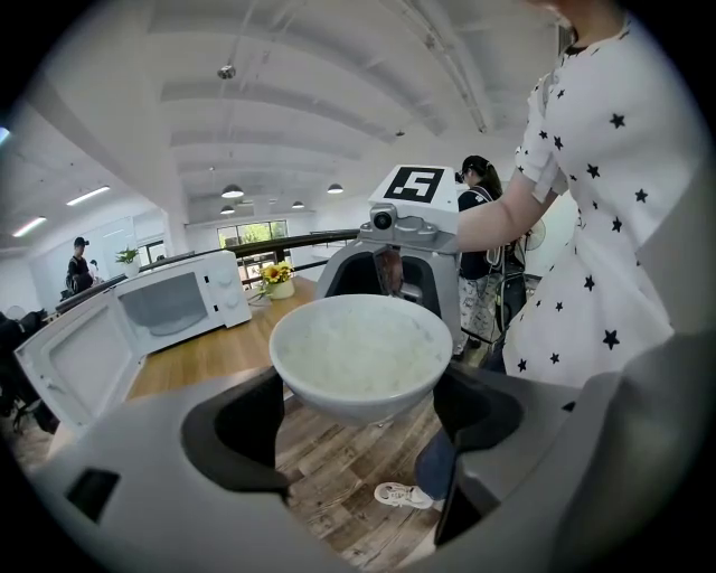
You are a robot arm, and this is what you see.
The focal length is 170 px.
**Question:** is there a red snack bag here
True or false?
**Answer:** false

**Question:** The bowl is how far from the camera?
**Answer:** 108 millimeters

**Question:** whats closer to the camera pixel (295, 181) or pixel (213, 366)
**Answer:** pixel (213, 366)

